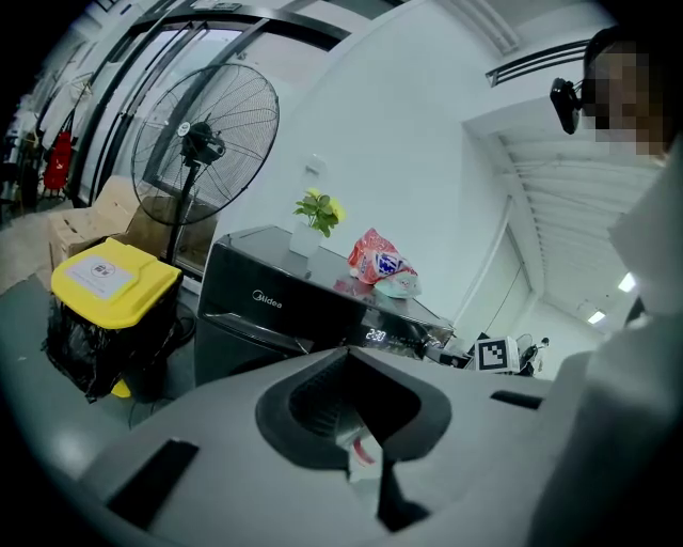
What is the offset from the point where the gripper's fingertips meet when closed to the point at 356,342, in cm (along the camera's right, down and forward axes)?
(1.6, 7.8, 16.8)

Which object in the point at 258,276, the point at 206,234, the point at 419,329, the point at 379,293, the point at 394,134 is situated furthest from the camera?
the point at 206,234

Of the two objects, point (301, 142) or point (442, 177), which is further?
point (442, 177)

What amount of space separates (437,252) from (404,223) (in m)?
0.42

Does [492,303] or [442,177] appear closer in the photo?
[442,177]

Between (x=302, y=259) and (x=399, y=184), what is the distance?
988 millimetres

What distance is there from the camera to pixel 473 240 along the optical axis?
134.8 cm

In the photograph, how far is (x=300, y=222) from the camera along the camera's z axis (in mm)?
338

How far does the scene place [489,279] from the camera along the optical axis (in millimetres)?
1844

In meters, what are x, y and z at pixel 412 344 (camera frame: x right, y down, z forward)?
(0.155, 0.168, 0.328)

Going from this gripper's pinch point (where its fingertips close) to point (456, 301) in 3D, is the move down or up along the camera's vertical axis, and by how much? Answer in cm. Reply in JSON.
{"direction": "down", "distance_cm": 29.4}

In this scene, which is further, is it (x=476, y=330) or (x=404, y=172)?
(x=476, y=330)

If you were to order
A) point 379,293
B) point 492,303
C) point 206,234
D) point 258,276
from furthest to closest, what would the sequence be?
point 492,303 > point 206,234 > point 379,293 > point 258,276

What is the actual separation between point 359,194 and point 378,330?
0.90 m

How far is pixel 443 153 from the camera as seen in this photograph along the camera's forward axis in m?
0.99

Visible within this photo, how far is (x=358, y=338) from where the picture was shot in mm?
277

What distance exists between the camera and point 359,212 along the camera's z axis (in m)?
0.99

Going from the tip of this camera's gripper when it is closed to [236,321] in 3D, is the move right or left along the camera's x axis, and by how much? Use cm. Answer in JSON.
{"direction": "left", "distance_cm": 18.0}

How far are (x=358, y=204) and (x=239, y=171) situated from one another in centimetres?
71.4

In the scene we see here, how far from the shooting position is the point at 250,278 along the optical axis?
212mm

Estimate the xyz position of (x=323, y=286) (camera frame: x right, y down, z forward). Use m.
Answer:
(-0.030, 0.025, 0.244)

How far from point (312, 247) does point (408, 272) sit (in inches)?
9.99

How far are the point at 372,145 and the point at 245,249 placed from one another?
1063mm

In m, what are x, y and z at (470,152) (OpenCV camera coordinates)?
(1.149, -1.076, 1.035)

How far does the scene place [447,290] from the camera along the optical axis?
1435mm

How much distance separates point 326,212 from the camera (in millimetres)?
325

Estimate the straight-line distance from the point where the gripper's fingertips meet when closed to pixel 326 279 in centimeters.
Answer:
18.4
